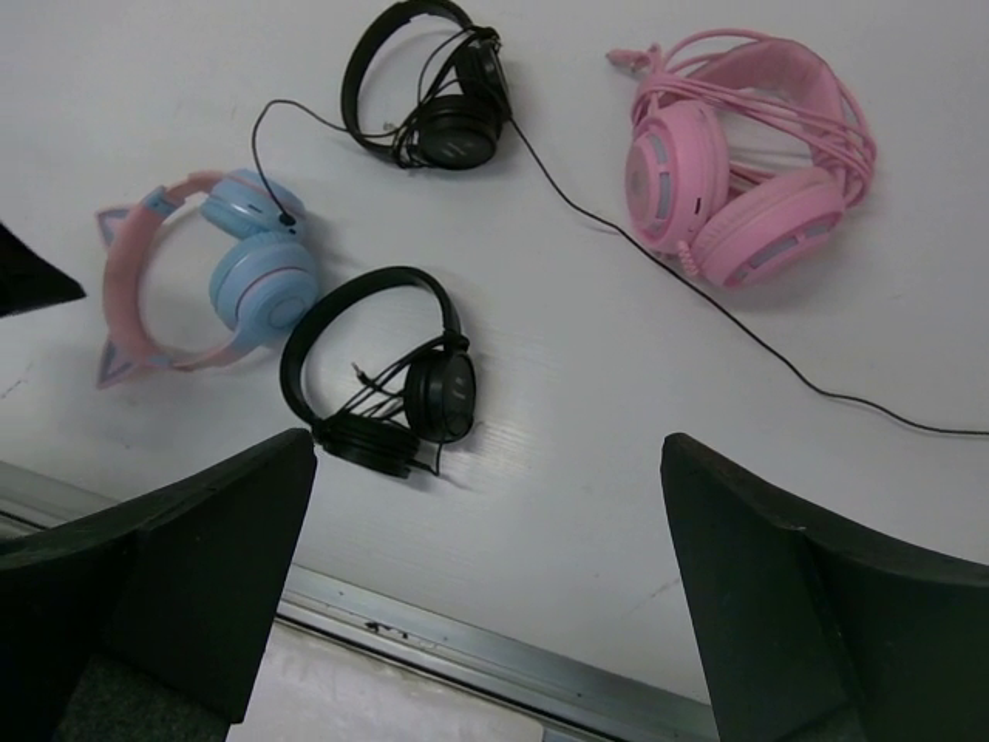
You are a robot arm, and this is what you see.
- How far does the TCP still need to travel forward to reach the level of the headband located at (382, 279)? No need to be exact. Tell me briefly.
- 303 mm.
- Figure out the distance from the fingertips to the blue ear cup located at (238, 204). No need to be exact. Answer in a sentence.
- I estimate 410 mm.
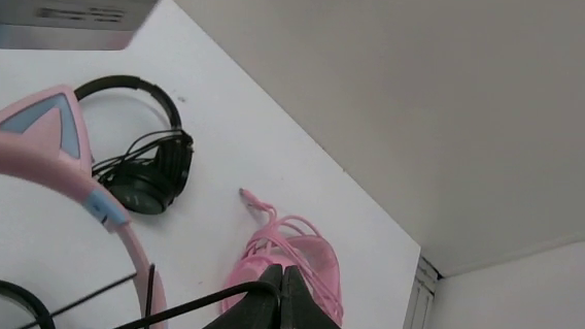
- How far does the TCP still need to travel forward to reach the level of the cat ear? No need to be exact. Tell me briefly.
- 89 mm.
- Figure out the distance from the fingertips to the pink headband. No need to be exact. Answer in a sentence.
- I estimate 148 mm.
